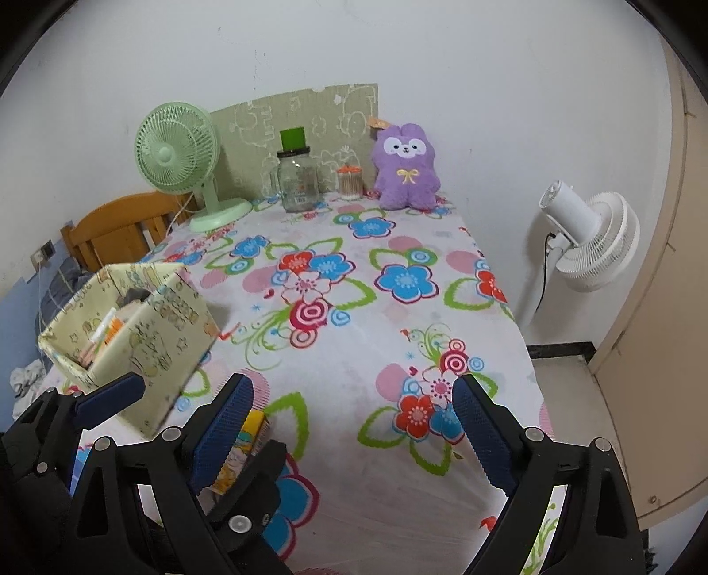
The estimated depth of the surface at 377,364 from the camera is 24.7cm.
Checking the surface at 398,80 against the surface at 441,132, the one with less depth is the surface at 398,80.
Looking at the surface at 408,323 and the surface at 401,104, what sits nearer the lens is the surface at 408,323.
The camera is separated from the surface at 286,234 by 48.1cm.
From where the picture was taken, the surface at 421,530 is about 13.0cm away.
Going straight from the surface at 441,132 to the surface at 398,80 covers 16.5cm.
